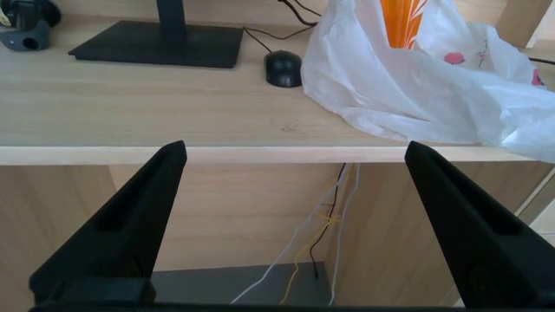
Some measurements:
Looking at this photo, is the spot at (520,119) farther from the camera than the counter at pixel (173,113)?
no

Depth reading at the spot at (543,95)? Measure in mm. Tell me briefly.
Maybe 184 millimeters.

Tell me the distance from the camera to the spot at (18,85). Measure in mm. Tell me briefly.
Close to 314 millimeters.

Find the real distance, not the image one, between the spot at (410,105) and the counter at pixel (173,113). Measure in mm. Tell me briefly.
230 millimeters

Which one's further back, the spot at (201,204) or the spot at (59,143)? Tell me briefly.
The farther one is the spot at (201,204).

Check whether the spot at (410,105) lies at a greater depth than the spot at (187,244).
no

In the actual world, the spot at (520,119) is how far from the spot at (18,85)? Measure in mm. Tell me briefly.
Somewhere around 475 millimeters.

